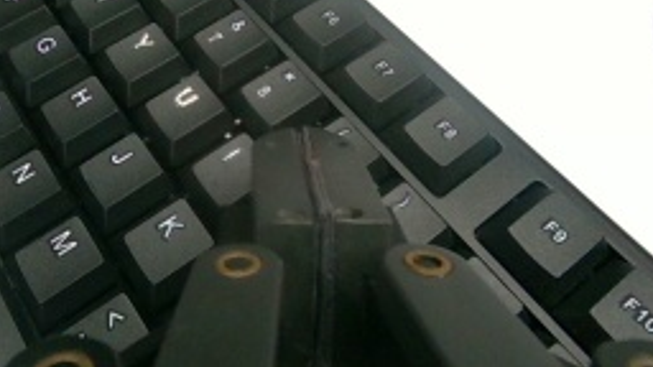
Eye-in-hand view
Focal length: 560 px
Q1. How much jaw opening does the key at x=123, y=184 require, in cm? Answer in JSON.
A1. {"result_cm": 1.6}

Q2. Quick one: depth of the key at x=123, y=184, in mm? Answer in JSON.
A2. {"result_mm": 113}

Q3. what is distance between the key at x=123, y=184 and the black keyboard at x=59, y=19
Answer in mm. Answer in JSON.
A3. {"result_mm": 54}

